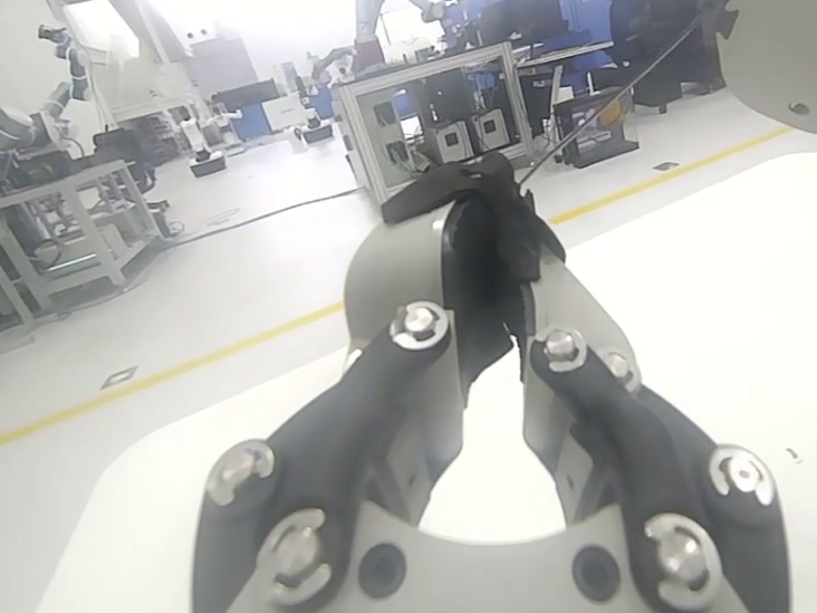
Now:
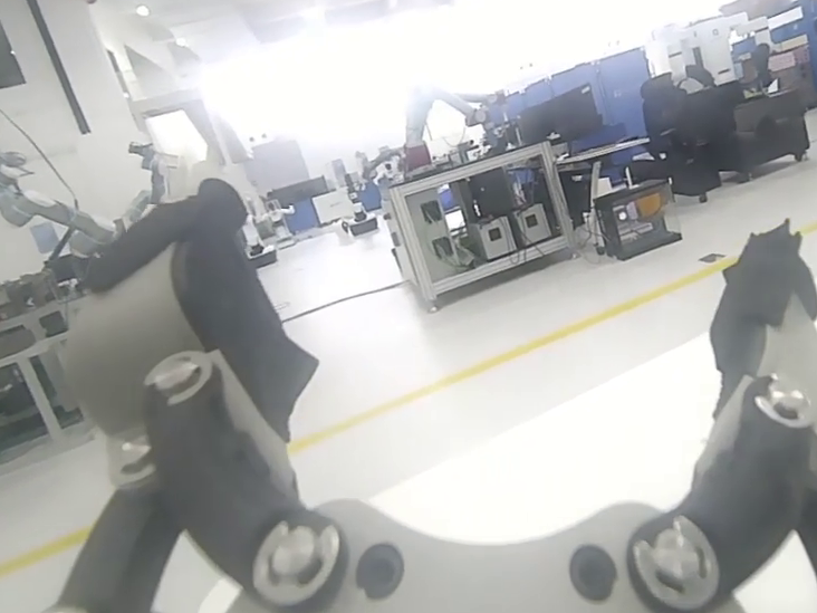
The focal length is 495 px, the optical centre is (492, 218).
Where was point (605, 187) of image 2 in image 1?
[566, 94]
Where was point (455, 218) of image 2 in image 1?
[412, 124]
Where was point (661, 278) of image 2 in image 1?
[613, 185]
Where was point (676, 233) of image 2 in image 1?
[634, 143]
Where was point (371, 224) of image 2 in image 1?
[325, 132]
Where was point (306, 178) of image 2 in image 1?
[254, 80]
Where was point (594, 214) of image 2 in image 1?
[553, 122]
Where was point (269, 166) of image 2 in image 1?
[212, 67]
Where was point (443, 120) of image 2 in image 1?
[402, 22]
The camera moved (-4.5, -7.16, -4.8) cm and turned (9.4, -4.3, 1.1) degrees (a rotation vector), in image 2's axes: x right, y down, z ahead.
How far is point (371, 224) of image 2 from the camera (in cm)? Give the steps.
In image 1: (325, 132)
Lens distortion: small
Without the rotation = (325, 132) rotated by (-9.4, 4.3, -1.1) degrees = (367, 218)
Shift in y = 218 - 224 = -6 px, too small to triangulate
Depth ≈ 706.1 cm
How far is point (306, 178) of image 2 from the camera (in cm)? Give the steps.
In image 1: (254, 80)
Lens distortion: small
Without the rotation = (254, 80) rotated by (-9.4, 4.3, -1.1) degrees = (303, 171)
Shift in y = 171 - 178 = -7 px, too small to triangulate
Depth ≈ 711.5 cm
